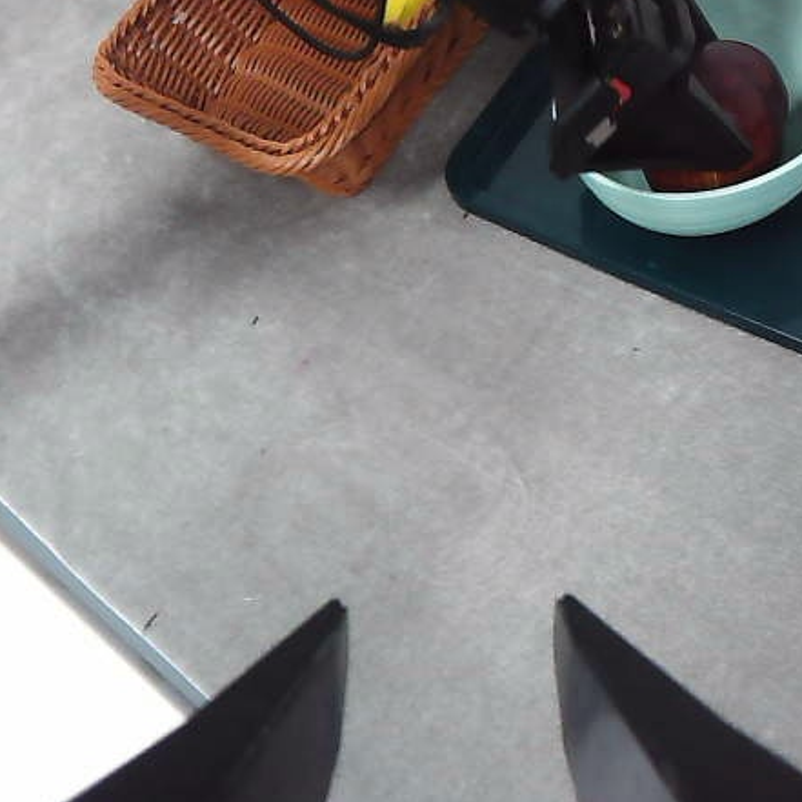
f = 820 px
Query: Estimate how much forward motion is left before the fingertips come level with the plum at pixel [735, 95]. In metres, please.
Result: 0.237
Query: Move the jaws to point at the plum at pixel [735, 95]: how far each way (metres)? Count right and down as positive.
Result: 0.110, -0.077
